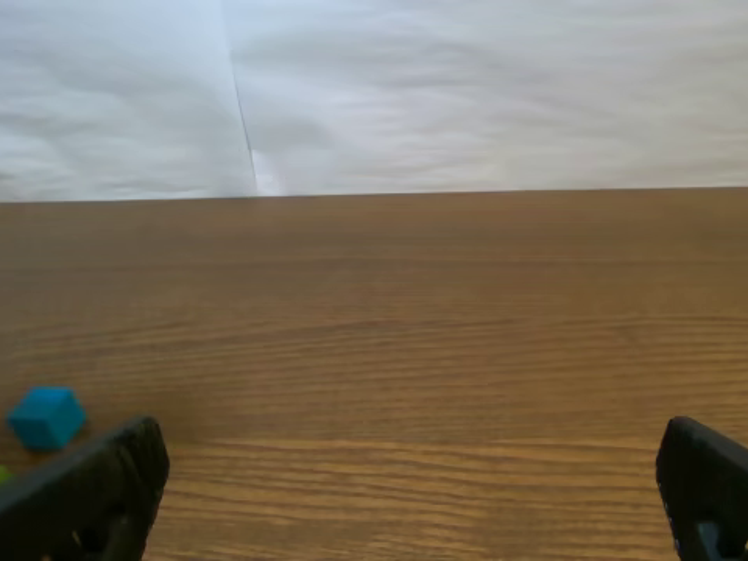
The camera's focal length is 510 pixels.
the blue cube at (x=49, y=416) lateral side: left
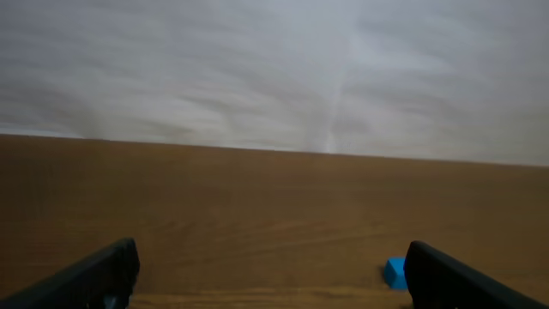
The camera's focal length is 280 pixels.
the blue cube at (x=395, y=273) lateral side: right
